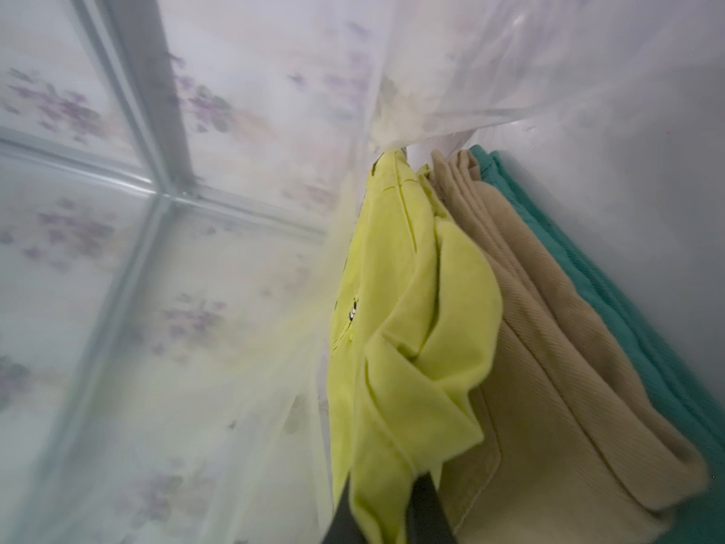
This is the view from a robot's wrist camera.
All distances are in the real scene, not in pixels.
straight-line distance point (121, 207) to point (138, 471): 0.392 metres
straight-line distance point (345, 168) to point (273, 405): 0.393 metres
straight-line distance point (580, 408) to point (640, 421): 0.018 metres
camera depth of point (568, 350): 0.116 metres
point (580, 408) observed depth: 0.109 metres
